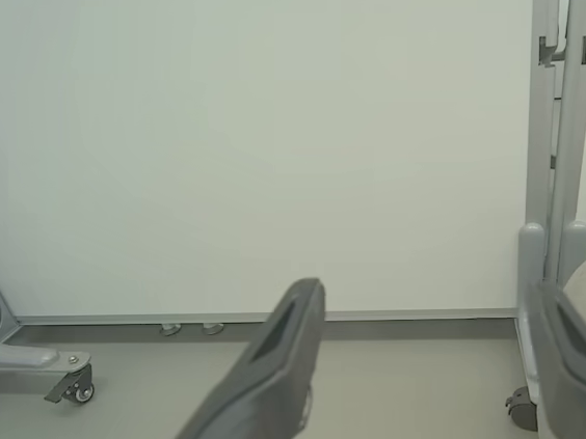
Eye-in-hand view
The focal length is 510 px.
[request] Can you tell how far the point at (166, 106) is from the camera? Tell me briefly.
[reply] Looks like 80.1 centimeters.
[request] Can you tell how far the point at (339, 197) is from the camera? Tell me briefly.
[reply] Looks like 78.8 centimeters.
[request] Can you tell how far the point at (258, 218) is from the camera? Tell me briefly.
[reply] Looks like 84.3 centimeters.
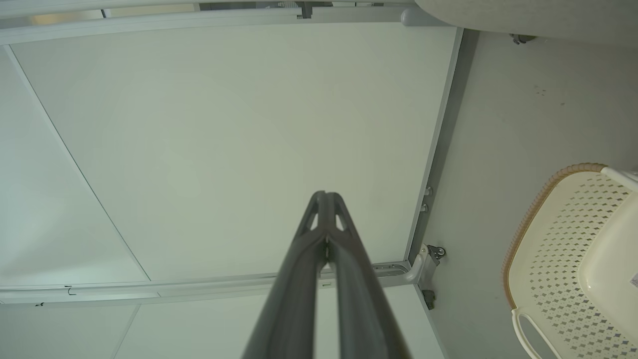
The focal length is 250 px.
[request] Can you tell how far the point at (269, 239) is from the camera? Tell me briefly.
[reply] Looks like 99.9 centimeters.
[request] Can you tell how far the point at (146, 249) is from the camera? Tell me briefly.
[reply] Looks like 98.4 centimeters.
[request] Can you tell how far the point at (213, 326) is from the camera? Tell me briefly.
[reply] Looks like 92.8 centimeters.
